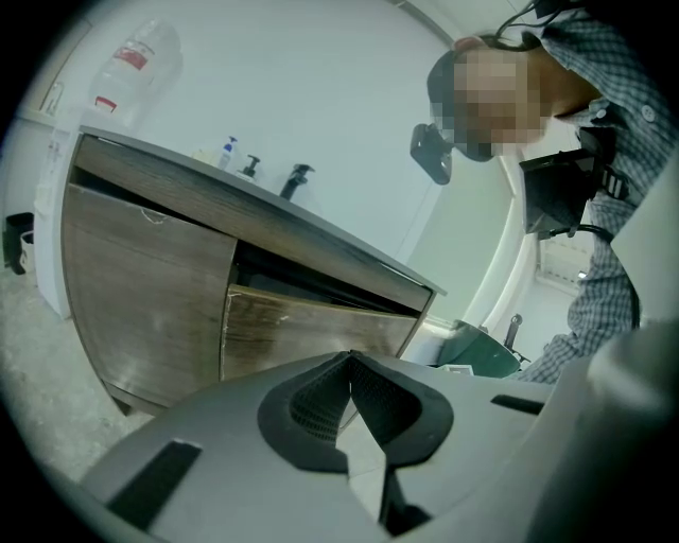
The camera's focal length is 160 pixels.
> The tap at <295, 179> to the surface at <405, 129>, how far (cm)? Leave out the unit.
69.1
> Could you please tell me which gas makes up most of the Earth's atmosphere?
Nitrogen makes up most of the Earth's atmosphere.
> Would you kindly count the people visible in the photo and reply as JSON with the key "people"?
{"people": 1}
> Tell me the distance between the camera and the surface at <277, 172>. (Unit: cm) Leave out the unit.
54.9
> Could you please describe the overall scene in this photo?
A wide, round-edged view shows a room with a wood-look cabinet topped by a counter against a pale wall. A person in a checked shirt, with their face blurred out, leans in from the upper right wearing gear on their head. Dark gripper fingers on a grey body fill the bottom of the view.
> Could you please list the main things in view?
In view are a wooden cabinet, a black tap, pump bottles, a large clear plastic bottle, a person in a checked shirt and a gripper.
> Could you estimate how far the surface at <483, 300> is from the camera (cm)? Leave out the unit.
191.1
